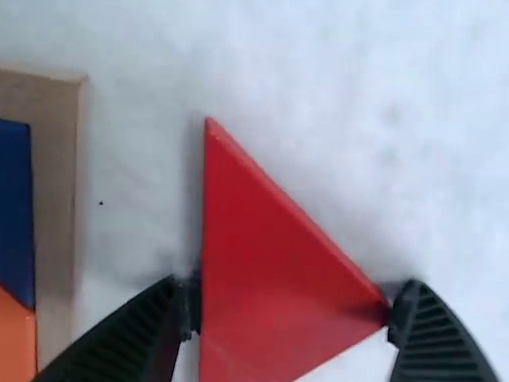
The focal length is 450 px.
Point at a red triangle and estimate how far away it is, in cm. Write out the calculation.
Pixel: (287, 302)
Endpoints: (202, 275), (366, 278)
Size in the image = √((366 − 202)² + (278 − 275)²) = 164 px
True size ≈ 4.1 cm
Depth = focal length × true size / size in the image = 450 × 4.1 / 164 = 11.2 cm
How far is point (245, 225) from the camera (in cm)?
10.4
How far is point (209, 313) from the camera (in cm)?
11.8
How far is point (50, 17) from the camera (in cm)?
8.9
